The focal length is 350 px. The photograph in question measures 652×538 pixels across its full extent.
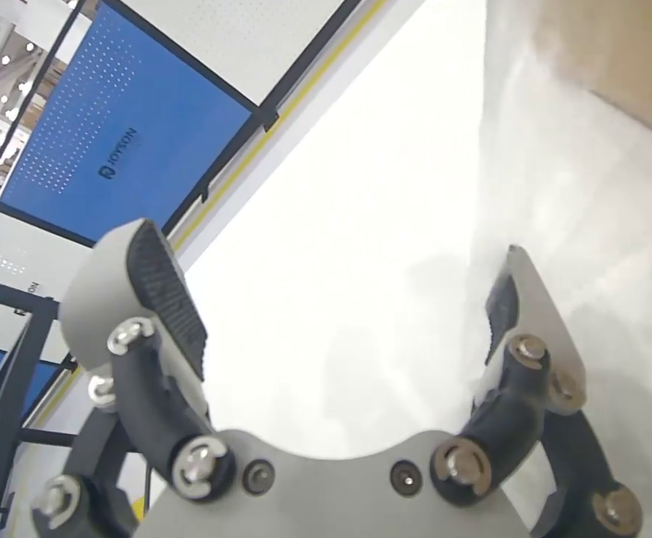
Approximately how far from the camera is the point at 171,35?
5.575 feet

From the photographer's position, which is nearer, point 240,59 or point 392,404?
point 392,404

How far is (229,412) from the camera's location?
26.6cm

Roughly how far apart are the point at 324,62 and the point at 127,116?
1183 millimetres

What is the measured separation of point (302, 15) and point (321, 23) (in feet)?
0.388

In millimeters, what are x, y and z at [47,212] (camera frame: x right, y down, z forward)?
(-1775, -355, 2167)

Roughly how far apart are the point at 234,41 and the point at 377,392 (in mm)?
2146

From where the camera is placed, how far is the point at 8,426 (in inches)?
14.91

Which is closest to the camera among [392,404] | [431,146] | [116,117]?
[392,404]

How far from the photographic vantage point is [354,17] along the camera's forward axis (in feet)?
6.165

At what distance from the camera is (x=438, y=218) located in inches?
7.48

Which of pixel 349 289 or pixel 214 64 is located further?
pixel 214 64

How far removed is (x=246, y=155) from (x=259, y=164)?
264mm

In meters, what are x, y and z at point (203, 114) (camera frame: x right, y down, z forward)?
(-0.736, -0.921, 2.004)

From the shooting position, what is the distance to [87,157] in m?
2.002

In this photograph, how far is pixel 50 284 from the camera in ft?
8.297

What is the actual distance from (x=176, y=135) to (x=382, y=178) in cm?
217.7

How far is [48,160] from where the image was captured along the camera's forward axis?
1964 millimetres

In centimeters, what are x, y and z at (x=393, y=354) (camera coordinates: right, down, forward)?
(3.4, 4.3, 18.2)

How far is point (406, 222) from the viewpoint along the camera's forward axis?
205mm

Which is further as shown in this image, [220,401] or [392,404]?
[220,401]

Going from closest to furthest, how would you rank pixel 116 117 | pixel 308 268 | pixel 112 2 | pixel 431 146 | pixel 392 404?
pixel 392 404 → pixel 431 146 → pixel 308 268 → pixel 112 2 → pixel 116 117

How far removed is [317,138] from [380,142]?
9.1 centimetres
